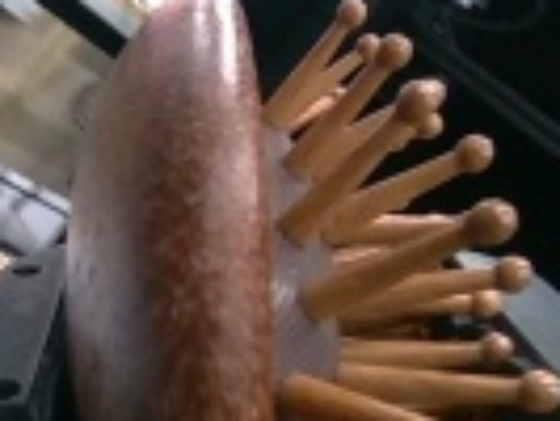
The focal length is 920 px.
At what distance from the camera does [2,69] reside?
166.0 cm

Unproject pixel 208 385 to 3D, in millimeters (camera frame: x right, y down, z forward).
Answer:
(-6, 14, 70)

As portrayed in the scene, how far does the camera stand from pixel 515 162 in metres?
1.45

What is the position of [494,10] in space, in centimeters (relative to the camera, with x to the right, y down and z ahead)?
(34.6, -32.7, 158.4)

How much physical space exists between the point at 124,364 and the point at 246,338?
1.0 centimetres

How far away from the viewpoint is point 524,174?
1.44 meters

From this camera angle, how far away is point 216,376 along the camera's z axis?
70 mm

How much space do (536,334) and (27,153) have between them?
180.4 centimetres

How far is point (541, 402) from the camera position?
3.37 inches

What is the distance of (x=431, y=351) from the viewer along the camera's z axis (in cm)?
9.6

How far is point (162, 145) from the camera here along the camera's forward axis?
77mm

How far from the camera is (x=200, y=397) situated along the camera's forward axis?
2.74 inches

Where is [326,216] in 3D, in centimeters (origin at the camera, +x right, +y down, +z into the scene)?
(0.5, 0.1, 10.6)

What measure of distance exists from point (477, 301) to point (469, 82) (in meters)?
1.45

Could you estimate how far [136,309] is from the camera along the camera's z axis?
7.3 centimetres
